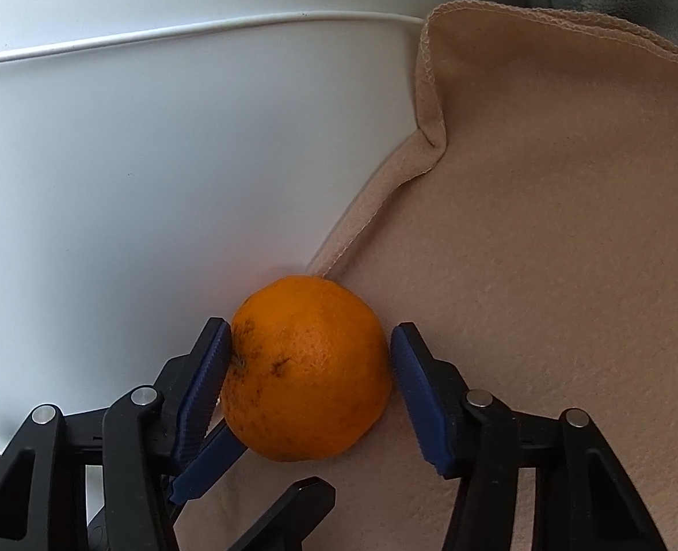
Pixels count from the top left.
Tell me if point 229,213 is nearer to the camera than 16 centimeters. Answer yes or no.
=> yes
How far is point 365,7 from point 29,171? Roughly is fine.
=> About 12 centimeters.
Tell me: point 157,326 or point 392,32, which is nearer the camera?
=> I'd say point 392,32.
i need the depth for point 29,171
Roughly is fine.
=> It's roughly 7 centimeters from the lens.
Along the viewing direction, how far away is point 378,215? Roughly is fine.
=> Its depth is about 15 centimeters.
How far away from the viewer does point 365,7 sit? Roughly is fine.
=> The depth is 10 centimeters.
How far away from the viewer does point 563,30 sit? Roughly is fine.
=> Its depth is about 7 centimeters.
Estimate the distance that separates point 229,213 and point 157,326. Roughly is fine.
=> ~6 centimeters
